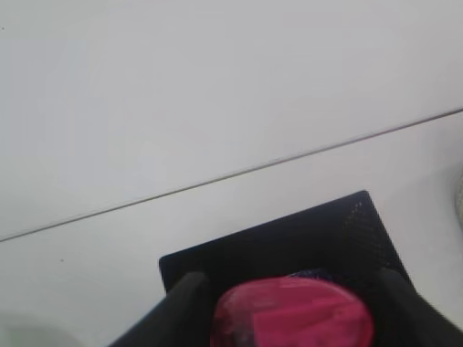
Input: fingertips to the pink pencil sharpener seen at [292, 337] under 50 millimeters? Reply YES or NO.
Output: YES
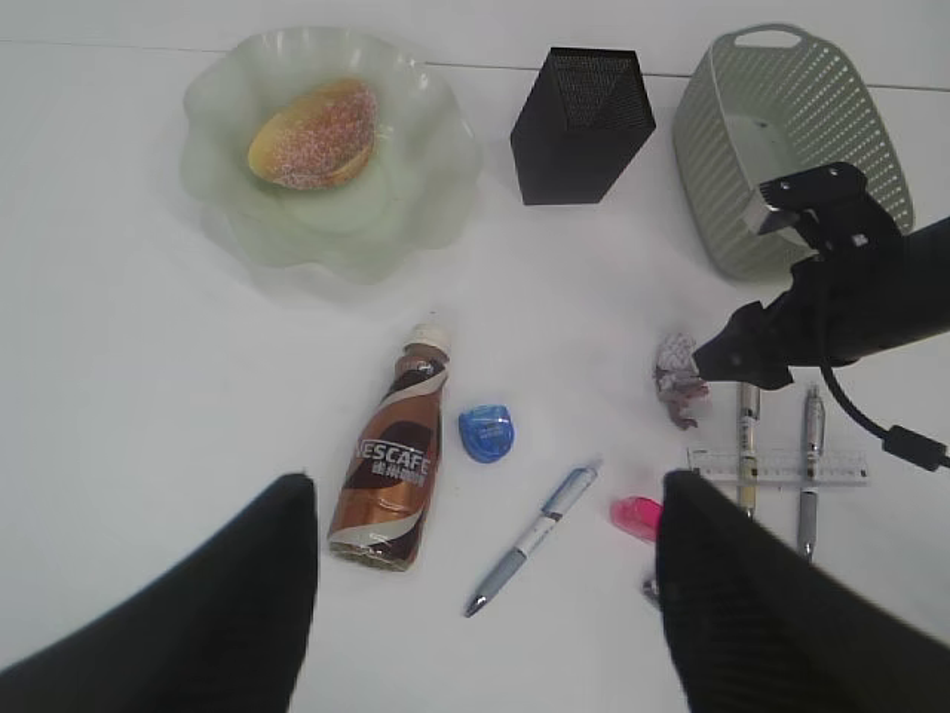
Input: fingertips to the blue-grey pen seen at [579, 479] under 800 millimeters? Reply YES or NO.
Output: YES
